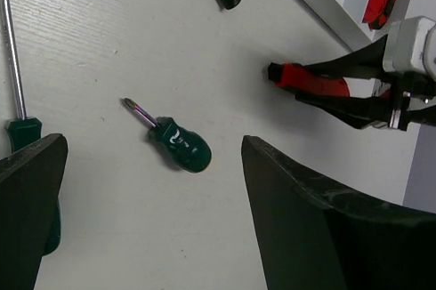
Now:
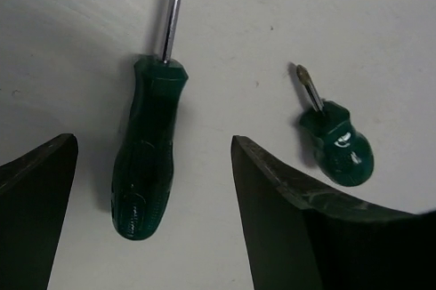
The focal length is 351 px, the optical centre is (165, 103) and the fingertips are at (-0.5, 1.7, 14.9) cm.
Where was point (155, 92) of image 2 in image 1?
[20, 138]
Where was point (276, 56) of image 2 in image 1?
[107, 97]
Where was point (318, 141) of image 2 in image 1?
[162, 145]
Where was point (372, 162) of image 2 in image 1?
[208, 148]
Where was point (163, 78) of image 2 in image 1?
[22, 127]
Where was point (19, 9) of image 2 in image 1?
out of view
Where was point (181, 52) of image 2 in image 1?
[38, 112]
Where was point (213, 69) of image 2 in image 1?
[65, 117]
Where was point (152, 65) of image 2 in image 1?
[13, 121]
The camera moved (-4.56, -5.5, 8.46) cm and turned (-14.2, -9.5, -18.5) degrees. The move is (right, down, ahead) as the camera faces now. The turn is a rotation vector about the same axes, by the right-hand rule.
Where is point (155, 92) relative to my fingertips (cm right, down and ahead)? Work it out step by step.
Match in image 1: (20, 138)
Lens distortion: small
Corrected for the turn = (20, 138) rotated by (14.2, 9.5, 18.5) degrees = (92, 15)
Shift in y = 15 - 92 = -77 px
Pixels from centre = 15 - 103 = -88 px
Depth = (focal length * move down - pixels from centre * move ahead) / shift = (351 * (-5.5) - (-88) * 8.46) / (-77) = (-1930.5 - (-744.48)) / (-77) = -1186.02 / (-77) = 15.4 cm
Right of the camera = (x - centre x) * depth / focal length = (155 - 165) * 15.4 / 351 = -0.4 cm
Down from the camera = (y - centre y) * depth / focal length = (92 - 103) * 15.4 / 351 = -0.5 cm
Offset = (right, down, depth) - fingertips = (-0.4, -0.5, 15.4) - (-0.5, 1.7, 14.9) = (0.1, -2.2, 0.5) cm
Between the fingers? no
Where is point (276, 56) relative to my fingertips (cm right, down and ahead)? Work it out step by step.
Match in image 1: (107, 97)
Lens distortion: small
Corrected for the turn = (107, 97) rotated by (14.2, 9.5, 18.5) degrees = (183, 0)
Shift in x = 183 - 276 = -93 px
Pixels from centre = 183 - 165 = 18 px
Depth = (focal length * move right - pixels from centre * move ahead) / shift = (351 * (-4.56) - 18 * 8.46) / (-93) = (-1600.56 - 152.28) / (-93) = -1752.84 / (-93) = 18.8 cm
Right of the camera = (x - centre x) * depth / focal length = (276 - 165) * 18.8 / 351 = 5.9 cm
Down from the camera = (y - centre y) * depth / focal length = (56 - 103) * 18.8 / 351 = -2.5 cm
Offset = (right, down, depth) - fingertips = (5.9, -2.5, 18.8) - (-0.5, 1.7, 14.9) = (6.4, -4.2, 3.9) cm
Between the fingers? no
